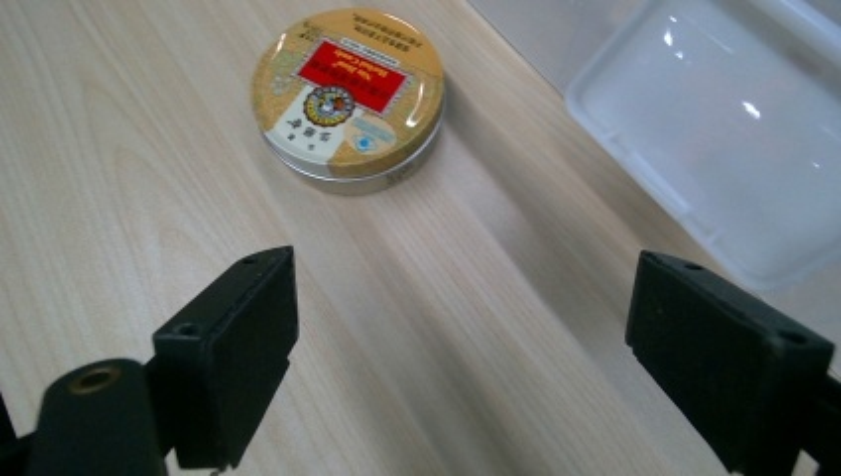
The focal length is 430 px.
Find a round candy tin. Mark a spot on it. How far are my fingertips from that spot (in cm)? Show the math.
Where the fingertips would meet: pixel (453, 262), depth ≈ 11.2 cm
Round candy tin: pixel (348, 74), depth ≈ 15.7 cm
Ahead = object depth - fingertip depth = 15.7 - 11.2 = 4.5 cm
Right of the fingertips ≈ -3.5 cm
Down from the fingertips ≈ -6.6 cm
Distance = √(ahead² + right² + down²) = √(4.5² + (-3.5)² + (-6.6)²) = 8.7 cm
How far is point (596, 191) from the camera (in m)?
0.16
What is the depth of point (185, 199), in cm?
16.6
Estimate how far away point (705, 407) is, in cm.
7.3
